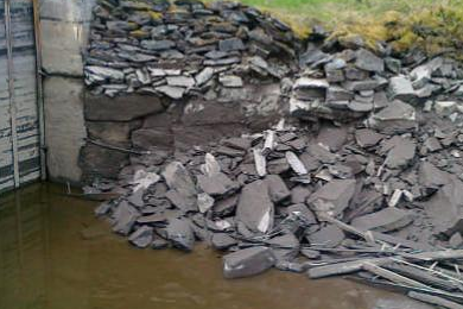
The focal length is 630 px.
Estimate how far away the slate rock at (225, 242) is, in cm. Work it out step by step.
Edges: (210, 241), (237, 242)
Actual span ≈ 41.4 cm
Span in pixels = √((237 − 210)² + (242 − 241)²) = 27 px
Depth = focal length × actual span / span in pixels = 630 × 41.4 / 27 = 966.0 cm
